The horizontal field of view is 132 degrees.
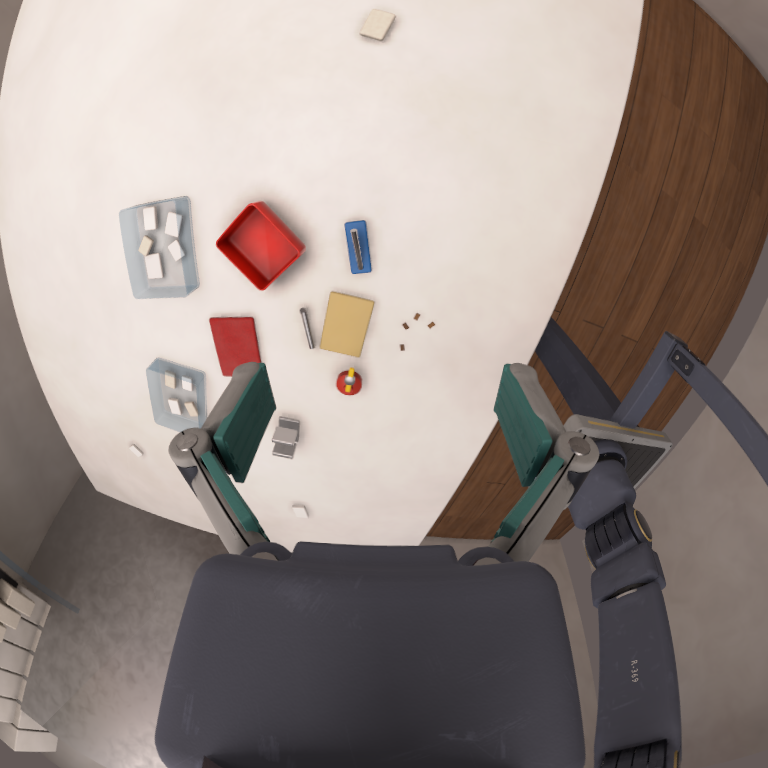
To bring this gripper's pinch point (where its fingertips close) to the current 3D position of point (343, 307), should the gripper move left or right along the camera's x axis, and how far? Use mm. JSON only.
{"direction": "left", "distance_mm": 71}

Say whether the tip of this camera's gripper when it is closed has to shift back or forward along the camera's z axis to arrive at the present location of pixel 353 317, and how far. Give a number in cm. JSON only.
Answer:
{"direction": "forward", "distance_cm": 44.4}

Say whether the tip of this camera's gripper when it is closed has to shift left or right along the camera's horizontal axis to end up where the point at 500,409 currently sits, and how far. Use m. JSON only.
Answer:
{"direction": "right", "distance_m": 0.049}

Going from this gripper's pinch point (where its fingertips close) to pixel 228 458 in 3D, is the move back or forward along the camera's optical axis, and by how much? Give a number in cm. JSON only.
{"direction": "back", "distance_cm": 3.6}

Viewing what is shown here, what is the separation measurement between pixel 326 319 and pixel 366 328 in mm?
74

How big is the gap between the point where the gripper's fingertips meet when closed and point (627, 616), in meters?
0.37

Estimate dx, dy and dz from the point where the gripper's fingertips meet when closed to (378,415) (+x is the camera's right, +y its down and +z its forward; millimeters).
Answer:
(-12, 69, 590)

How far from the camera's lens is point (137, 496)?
1038 mm

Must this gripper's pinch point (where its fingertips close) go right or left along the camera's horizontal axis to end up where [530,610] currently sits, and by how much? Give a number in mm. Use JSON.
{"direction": "right", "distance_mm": 24}

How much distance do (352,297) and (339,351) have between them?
0.370ft

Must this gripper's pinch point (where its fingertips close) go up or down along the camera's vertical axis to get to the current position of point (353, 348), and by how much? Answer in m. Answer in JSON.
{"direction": "up", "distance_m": 0.067}

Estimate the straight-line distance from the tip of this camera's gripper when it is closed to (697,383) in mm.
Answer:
435

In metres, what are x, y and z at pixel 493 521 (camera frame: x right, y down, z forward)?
(0.859, 1.079, 2.358)

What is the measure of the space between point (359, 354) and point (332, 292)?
0.13 m

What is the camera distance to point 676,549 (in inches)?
62.56

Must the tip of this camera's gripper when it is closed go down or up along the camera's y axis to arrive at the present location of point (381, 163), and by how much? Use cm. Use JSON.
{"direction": "up", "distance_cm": 33.7}

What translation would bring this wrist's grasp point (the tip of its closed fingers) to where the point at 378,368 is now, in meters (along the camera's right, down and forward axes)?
(-0.011, -0.031, 0.517)

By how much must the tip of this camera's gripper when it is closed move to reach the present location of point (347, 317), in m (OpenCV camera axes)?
(-0.065, -0.119, 0.444)

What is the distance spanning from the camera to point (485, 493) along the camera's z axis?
2.12m

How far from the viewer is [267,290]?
0.56 metres
